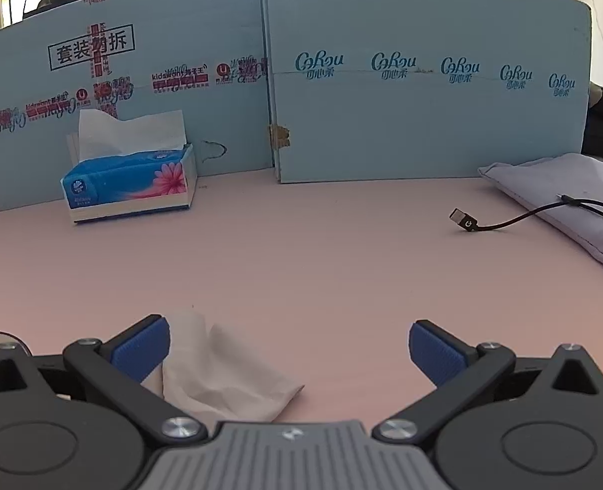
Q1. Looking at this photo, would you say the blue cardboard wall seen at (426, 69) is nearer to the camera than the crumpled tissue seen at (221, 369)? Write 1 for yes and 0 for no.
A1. 0

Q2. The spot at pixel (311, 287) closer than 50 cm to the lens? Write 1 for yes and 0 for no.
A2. 1

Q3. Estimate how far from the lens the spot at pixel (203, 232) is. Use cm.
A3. 37.4 cm

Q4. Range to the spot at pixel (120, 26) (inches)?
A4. 15.0 in

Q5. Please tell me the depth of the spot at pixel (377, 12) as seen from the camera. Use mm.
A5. 358 mm

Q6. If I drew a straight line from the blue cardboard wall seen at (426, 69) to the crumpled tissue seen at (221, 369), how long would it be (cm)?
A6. 39.2 cm

